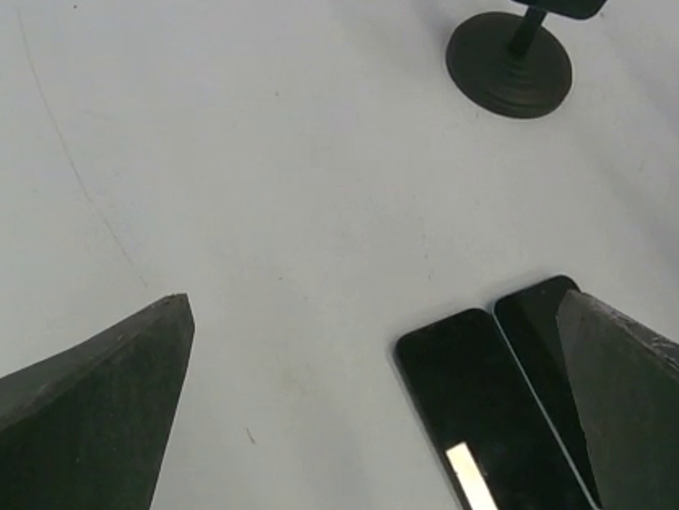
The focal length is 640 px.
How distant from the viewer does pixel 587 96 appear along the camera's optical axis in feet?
1.76

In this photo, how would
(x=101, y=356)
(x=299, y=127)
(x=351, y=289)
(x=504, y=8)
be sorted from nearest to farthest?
(x=101, y=356)
(x=351, y=289)
(x=299, y=127)
(x=504, y=8)

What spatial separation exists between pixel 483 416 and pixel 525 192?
181mm

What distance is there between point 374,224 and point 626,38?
34.0 cm

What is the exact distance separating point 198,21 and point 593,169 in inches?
13.49

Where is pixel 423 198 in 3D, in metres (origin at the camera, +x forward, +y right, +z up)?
(0.465, 0.062, 0.042)

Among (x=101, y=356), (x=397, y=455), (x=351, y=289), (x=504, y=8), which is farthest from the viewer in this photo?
(x=504, y=8)

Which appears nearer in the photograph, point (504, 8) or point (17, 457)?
point (17, 457)

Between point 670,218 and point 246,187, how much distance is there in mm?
332

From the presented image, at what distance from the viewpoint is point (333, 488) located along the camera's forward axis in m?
0.37

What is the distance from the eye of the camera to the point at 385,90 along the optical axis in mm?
507

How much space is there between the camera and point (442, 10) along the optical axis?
0.56m

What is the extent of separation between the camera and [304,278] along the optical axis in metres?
0.42

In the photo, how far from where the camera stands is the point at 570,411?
0.40 meters

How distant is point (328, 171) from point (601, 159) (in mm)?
229

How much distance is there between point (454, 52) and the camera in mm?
522

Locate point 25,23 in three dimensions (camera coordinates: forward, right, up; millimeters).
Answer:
(485, -238, 176)

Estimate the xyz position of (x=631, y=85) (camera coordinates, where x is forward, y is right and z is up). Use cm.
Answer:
(55.2, 26.6, 15.5)

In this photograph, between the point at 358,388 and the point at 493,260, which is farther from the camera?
the point at 493,260

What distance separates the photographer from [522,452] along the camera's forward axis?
38.2cm

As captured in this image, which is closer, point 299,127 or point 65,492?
point 65,492

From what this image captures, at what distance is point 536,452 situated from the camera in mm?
383

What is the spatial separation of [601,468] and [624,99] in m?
0.50
